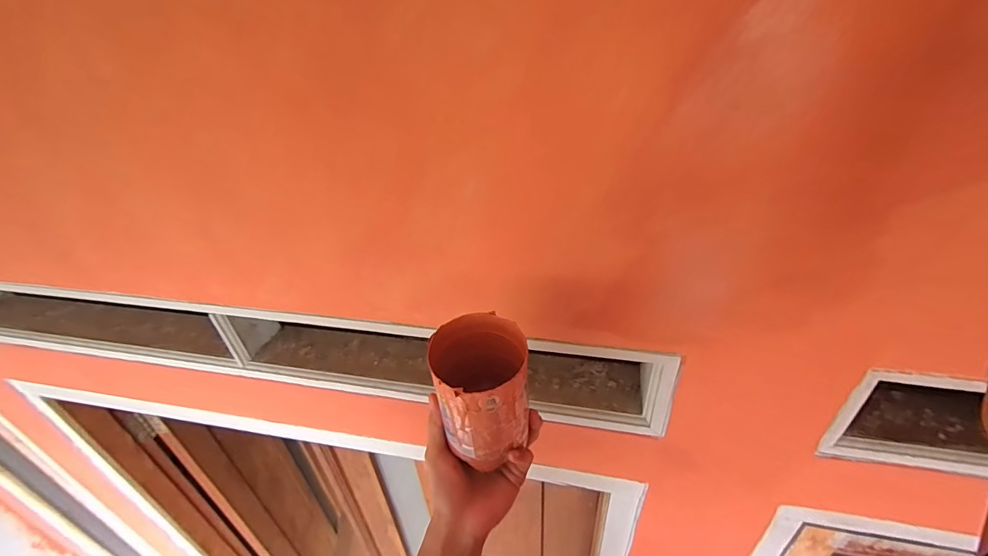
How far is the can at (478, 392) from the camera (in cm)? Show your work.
Endpoints: (477, 312), (479, 471)
Physical size ≈ 14.2 cm
Apparent size = √((479 − 477)² + (471 − 312)²) = 159 px
Focal length ≈ 430 px
Depth = focal length × physical size / apparent size = 430 × 14.2 / 159 = 38.4 cm
